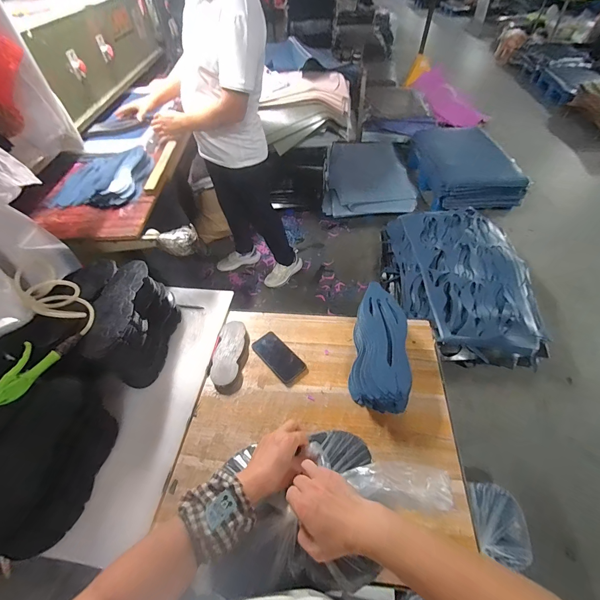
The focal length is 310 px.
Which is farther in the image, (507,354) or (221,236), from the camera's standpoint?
(221,236)

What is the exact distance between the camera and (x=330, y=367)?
849mm

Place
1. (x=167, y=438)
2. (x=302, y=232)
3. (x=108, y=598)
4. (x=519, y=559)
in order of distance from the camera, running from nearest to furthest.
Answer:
1. (x=108, y=598)
2. (x=167, y=438)
3. (x=519, y=559)
4. (x=302, y=232)

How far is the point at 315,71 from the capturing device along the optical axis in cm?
197.2

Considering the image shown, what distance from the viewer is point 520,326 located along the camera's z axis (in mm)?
1385

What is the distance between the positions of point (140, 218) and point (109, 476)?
2.354ft

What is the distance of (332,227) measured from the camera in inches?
95.62

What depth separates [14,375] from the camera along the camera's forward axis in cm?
59.4

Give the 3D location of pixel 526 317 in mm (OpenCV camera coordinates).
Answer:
(1058, 83, 1467)

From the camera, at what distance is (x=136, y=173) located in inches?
43.22

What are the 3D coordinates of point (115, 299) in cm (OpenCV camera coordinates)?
(-44.8, -0.2, 76.2)

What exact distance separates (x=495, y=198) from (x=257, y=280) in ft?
5.80

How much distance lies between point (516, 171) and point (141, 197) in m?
2.57

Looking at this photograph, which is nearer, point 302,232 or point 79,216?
point 79,216

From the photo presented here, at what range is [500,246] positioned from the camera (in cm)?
178.2

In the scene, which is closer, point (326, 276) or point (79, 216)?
point (79, 216)

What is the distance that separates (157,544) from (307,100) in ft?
6.59

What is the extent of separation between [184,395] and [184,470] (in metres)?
0.18

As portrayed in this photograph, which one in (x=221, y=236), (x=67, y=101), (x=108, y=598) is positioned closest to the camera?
(x=108, y=598)

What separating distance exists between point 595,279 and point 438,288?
95.2 cm

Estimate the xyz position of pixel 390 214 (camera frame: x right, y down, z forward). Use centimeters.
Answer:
(66.0, -61.9, 228.3)

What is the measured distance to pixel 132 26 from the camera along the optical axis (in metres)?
1.70

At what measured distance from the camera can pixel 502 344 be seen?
1.39 m
